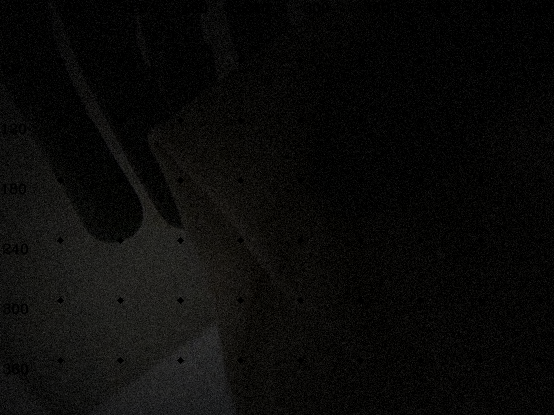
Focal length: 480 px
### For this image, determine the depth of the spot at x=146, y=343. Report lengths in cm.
59.7 cm

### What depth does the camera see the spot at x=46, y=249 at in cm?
55.4 cm

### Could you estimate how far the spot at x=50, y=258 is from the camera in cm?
55.7 cm

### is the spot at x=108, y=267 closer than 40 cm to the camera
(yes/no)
No

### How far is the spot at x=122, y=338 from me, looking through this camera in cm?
59.1 cm

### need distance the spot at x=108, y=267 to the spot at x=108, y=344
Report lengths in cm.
10.2 cm

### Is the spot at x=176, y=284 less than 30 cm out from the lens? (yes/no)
No

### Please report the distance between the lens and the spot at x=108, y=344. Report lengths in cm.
58.8 cm

